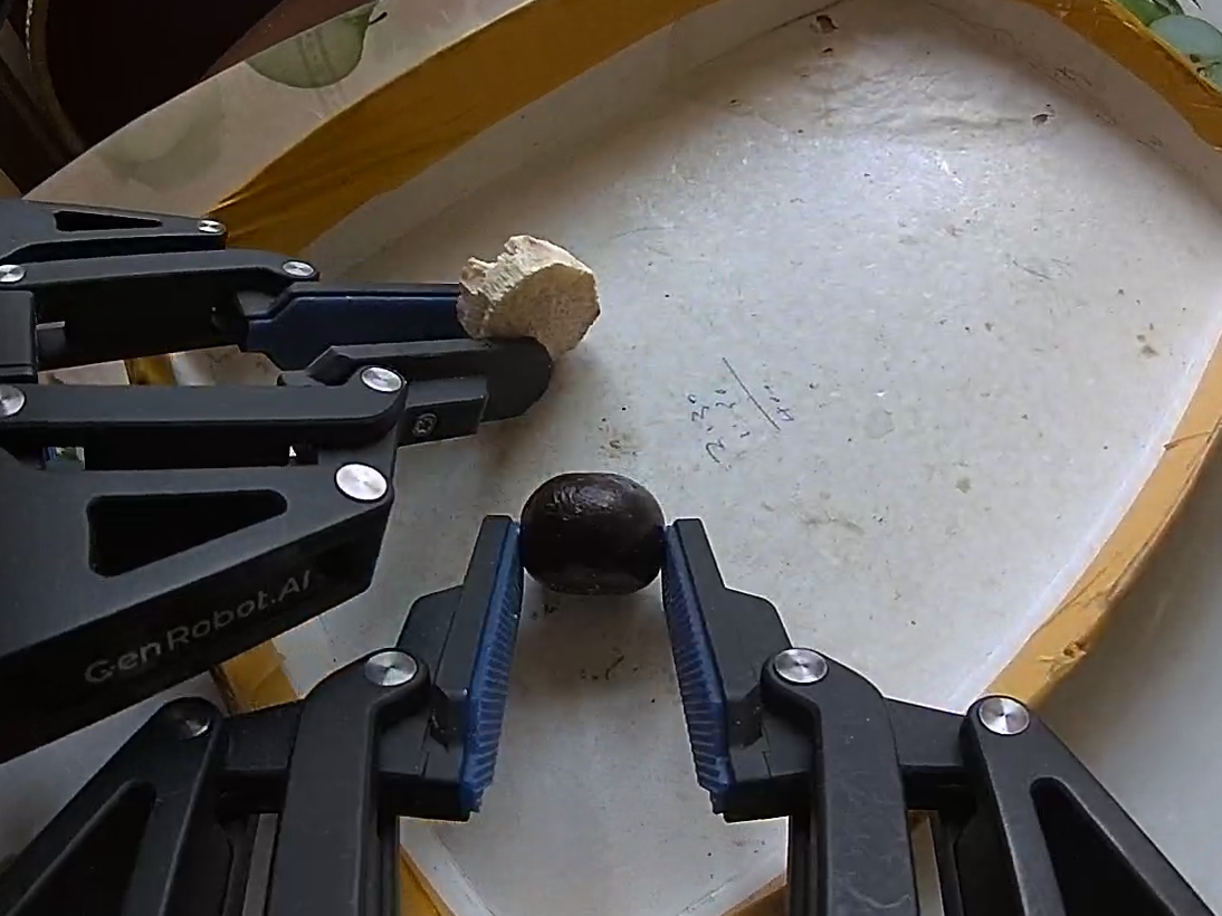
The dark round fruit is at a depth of 114mm.
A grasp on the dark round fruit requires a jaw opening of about 25mm.
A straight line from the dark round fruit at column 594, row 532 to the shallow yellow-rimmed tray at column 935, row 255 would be 119mm long.
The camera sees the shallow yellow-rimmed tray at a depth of 164mm.
